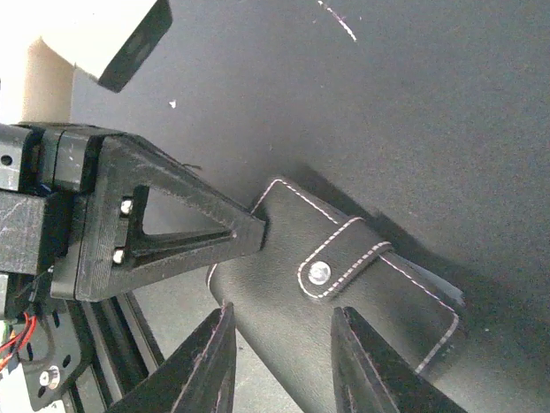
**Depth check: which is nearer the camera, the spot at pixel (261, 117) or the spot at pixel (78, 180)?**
spot at pixel (78, 180)

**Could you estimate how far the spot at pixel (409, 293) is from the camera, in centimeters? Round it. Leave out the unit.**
13

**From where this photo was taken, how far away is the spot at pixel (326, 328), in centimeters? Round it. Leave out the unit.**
14

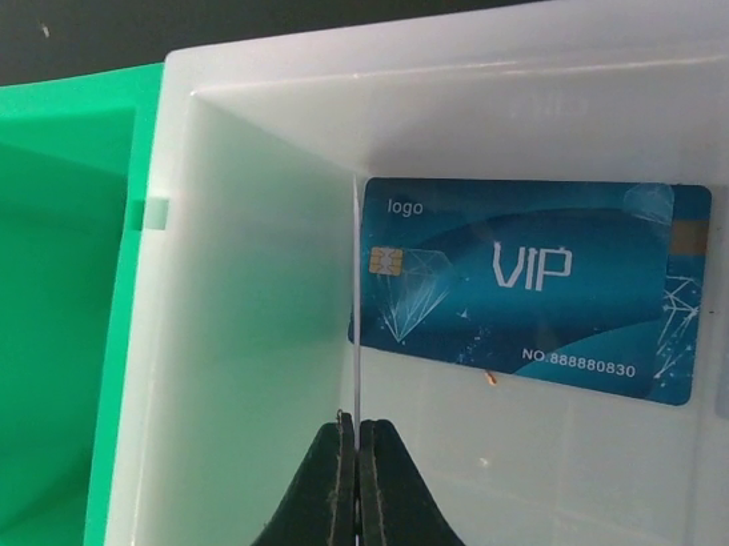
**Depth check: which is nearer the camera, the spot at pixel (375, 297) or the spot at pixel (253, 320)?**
spot at pixel (253, 320)

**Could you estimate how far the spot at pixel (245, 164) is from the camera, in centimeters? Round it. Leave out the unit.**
12

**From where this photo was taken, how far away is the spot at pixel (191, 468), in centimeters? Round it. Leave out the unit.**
12

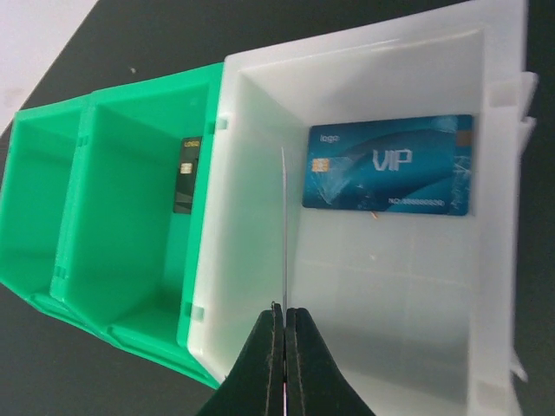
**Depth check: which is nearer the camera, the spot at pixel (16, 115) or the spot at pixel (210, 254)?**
spot at pixel (210, 254)

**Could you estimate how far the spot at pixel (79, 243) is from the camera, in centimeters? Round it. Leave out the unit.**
22

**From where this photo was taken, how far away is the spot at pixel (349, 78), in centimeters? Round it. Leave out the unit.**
15

